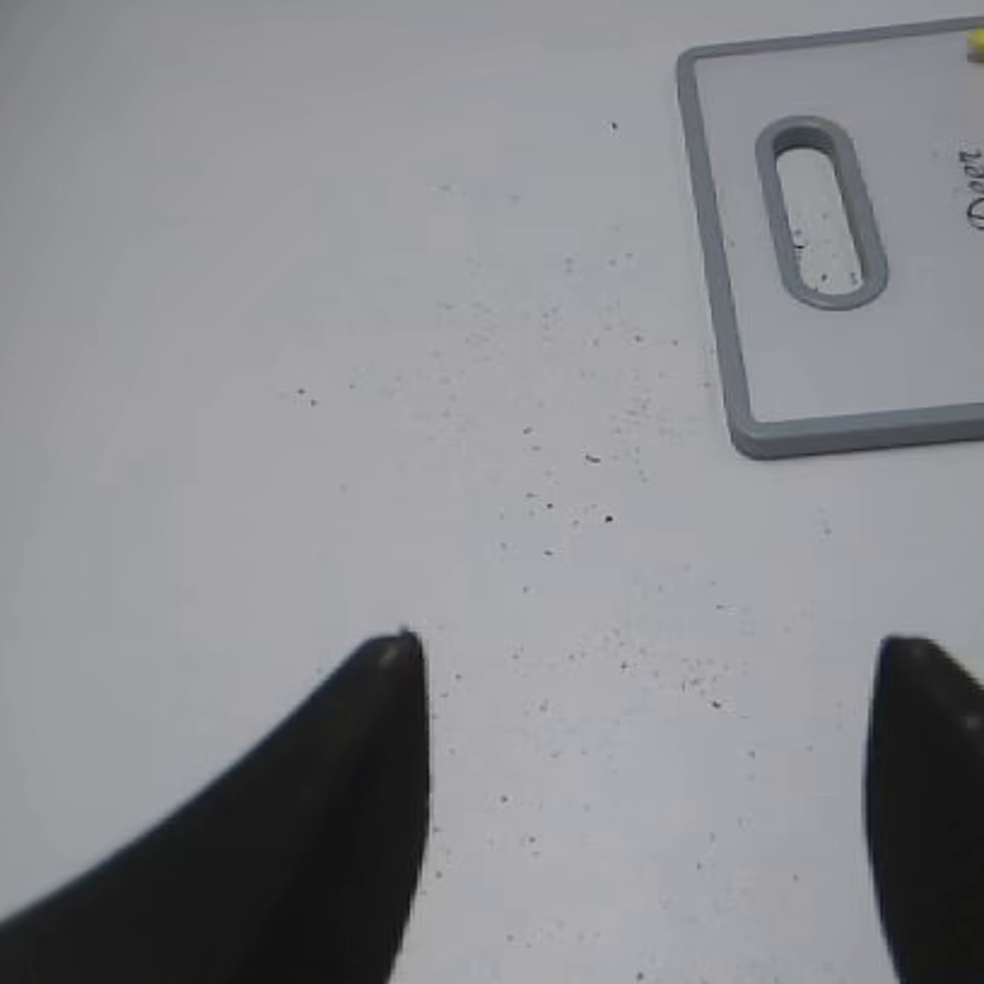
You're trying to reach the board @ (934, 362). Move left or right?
right
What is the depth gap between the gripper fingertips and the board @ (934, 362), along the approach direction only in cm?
29.7 cm
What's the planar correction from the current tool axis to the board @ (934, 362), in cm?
10.4 cm to the right / 6.0 cm down
